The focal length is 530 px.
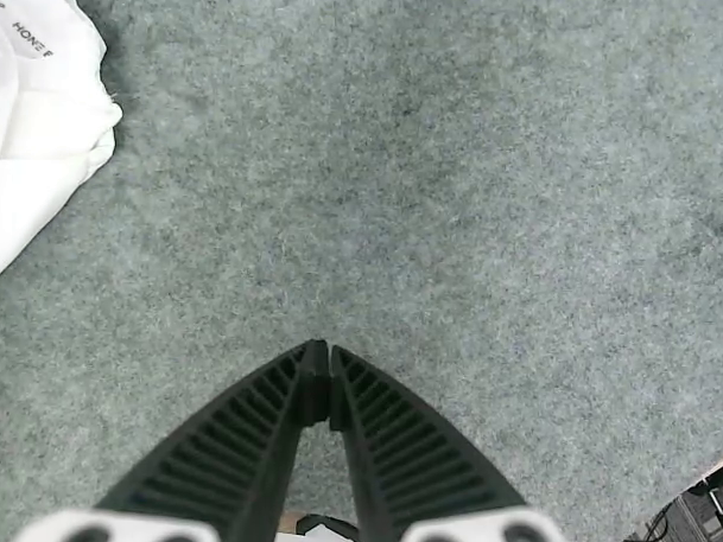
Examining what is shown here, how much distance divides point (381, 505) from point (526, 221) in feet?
0.69

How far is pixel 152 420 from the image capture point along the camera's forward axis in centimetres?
25.9

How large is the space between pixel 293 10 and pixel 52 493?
26.2cm

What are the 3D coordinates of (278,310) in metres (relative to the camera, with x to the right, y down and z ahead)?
(-0.041, 0.019, 0.262)

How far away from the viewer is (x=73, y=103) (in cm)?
25.3

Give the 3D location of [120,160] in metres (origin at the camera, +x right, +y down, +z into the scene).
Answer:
(-0.117, -0.054, 0.261)

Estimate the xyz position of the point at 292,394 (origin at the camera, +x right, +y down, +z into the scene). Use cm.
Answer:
(-1.5, 2.6, 11.3)

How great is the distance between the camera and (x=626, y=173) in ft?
0.89

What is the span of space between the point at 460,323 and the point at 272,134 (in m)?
0.13

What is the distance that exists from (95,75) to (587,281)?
254 mm

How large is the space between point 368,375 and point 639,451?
0.692 feet

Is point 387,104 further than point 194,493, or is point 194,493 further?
point 387,104

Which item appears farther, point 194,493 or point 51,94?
point 51,94

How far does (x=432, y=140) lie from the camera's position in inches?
10.53

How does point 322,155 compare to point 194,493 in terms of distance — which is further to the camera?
point 322,155

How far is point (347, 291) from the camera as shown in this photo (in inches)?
10.38

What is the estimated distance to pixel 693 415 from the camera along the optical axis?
0.885ft

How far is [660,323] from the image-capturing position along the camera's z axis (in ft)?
0.89

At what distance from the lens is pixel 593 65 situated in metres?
0.27

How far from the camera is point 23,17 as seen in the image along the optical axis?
0.792 ft

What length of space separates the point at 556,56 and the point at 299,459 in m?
0.24
